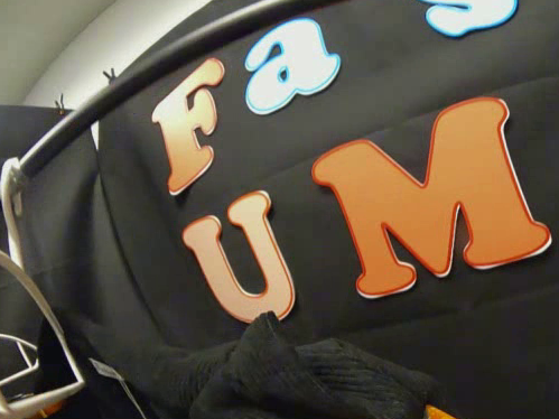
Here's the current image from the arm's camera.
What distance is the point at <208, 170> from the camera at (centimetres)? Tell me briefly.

Estimated at 92.7 cm.

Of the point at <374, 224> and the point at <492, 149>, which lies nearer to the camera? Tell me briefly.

The point at <492, 149> sits closer.

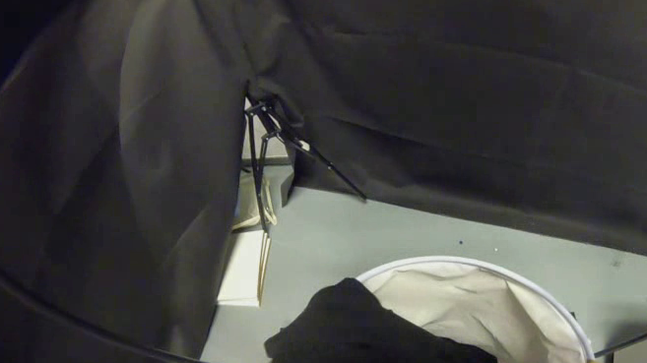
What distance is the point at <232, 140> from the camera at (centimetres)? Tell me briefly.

Estimated at 85.6 cm.

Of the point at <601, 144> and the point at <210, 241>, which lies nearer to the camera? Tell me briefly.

The point at <601, 144> sits closer.

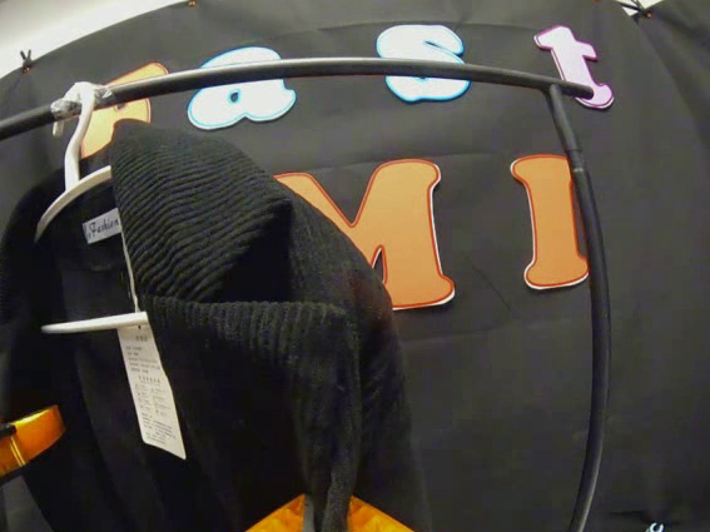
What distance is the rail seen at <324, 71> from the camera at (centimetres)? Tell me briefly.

Estimated at 29.2 cm.

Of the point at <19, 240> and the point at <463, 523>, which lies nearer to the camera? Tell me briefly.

The point at <19, 240> sits closer.

